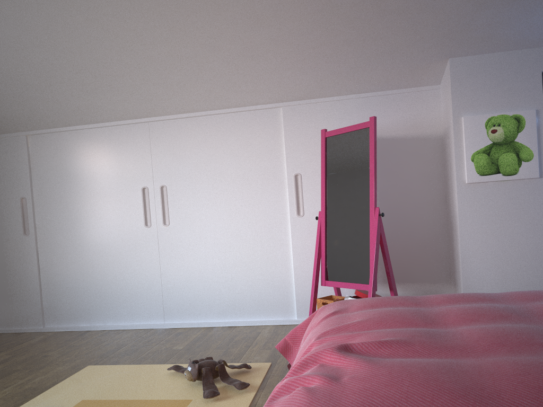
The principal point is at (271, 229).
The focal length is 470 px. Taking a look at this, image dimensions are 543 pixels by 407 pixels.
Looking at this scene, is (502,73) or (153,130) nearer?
(502,73)

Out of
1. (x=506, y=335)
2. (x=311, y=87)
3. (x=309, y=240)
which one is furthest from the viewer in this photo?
(x=309, y=240)

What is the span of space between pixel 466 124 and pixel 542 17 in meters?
0.71

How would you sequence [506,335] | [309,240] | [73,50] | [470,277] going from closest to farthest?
[506,335]
[73,50]
[470,277]
[309,240]

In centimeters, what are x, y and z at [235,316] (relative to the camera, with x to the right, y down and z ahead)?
(-30, 72, 386)

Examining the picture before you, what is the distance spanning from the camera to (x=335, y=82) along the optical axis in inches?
134

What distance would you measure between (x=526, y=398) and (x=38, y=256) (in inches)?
160

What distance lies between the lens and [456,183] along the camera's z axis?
3.16 metres

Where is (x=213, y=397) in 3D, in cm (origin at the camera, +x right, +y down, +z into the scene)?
(-28, 82, 228)

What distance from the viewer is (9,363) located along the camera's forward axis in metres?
3.22

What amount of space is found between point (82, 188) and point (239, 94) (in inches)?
63.6

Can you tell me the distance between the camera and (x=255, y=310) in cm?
383

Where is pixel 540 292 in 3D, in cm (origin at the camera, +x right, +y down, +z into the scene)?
(118, 28, 206)

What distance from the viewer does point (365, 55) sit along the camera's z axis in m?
3.06

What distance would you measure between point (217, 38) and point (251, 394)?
2.04 meters

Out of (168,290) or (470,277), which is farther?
(168,290)

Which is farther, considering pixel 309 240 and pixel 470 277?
pixel 309 240

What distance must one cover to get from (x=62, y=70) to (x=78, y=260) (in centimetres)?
166

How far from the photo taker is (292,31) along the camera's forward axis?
2.78 m

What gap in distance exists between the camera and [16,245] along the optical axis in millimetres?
4157

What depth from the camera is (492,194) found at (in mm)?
3116

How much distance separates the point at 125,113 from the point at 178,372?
2165mm

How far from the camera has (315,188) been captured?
368 cm
